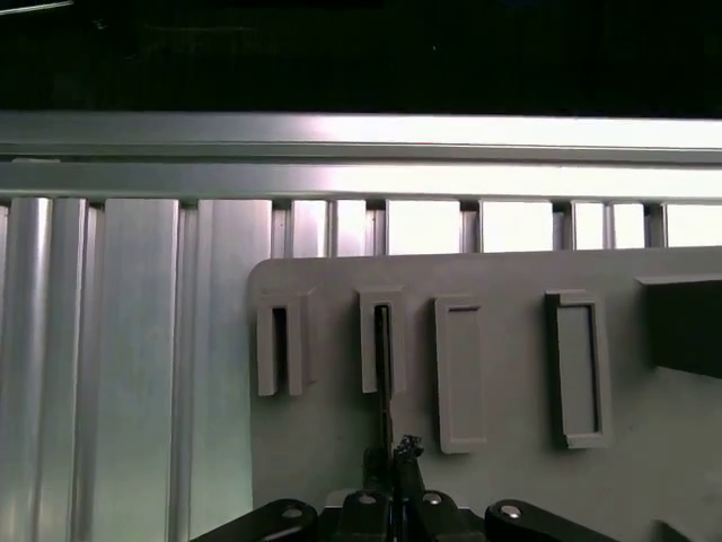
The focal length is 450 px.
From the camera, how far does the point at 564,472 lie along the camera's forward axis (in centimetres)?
17.7

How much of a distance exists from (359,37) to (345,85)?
117 mm

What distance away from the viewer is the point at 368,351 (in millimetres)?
172

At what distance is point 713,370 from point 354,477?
5.27 inches

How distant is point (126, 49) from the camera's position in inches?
38.66

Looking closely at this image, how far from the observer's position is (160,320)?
7.25 inches

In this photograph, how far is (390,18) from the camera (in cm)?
100.9

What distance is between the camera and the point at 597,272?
0.182m

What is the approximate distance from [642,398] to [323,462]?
131 millimetres

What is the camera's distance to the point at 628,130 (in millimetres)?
191

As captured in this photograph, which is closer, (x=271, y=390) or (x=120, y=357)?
(x=271, y=390)

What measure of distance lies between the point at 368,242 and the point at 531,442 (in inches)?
4.10

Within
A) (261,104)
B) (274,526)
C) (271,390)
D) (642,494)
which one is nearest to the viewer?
(274,526)

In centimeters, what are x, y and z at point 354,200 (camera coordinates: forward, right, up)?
(18.9, -0.2, 3.2)

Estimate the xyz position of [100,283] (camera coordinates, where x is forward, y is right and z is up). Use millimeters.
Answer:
(185, -108, -3)

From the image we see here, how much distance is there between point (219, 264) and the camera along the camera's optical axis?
186 mm

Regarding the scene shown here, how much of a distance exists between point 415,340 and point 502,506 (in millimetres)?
79

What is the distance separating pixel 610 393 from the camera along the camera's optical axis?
0.582 ft

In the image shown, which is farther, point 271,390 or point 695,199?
point 695,199

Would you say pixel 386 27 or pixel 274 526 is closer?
pixel 274 526

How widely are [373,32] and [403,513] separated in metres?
1.075

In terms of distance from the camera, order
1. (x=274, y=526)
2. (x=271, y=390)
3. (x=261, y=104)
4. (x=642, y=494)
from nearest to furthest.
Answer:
(x=274, y=526) → (x=271, y=390) → (x=642, y=494) → (x=261, y=104)

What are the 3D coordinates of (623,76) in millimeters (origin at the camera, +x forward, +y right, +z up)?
(1007, 601, 458)
